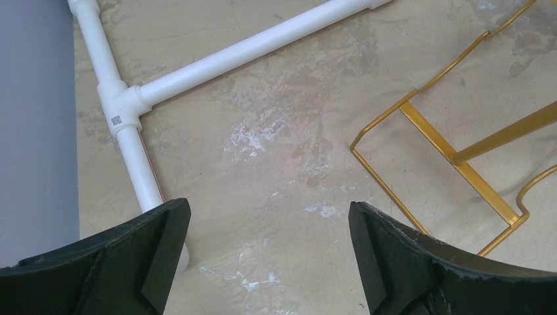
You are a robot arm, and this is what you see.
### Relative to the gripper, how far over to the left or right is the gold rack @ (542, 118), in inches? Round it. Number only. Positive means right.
6

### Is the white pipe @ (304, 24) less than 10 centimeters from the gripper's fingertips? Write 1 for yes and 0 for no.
0

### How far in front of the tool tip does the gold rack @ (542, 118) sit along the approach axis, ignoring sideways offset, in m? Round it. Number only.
0.04

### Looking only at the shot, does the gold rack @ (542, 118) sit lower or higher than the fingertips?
higher

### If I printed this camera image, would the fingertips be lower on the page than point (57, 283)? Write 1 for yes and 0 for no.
0

